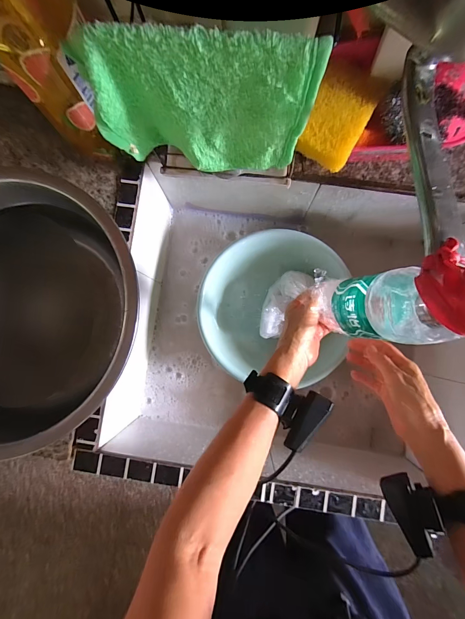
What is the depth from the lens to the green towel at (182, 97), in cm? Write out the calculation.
Edge pixels: (64, 48), (327, 66)
True span across the view ≈ 26.4 cm
Span in pixels = sqrt((327 - 64)^2 + (66 - 48)^2) = 264 px
Focal length ≈ 300 px
Depth = focal length * true span / span in pixels = 300 * 26.4 / 264 = 30.0 cm
